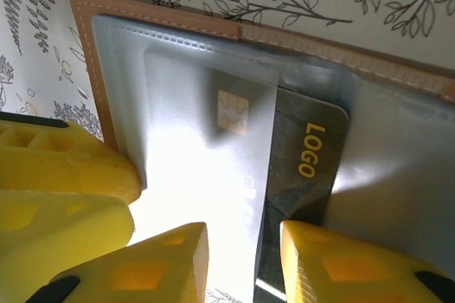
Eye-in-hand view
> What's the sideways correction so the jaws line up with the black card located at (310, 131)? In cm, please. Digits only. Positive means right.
1.4
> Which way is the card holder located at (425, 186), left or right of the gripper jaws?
right
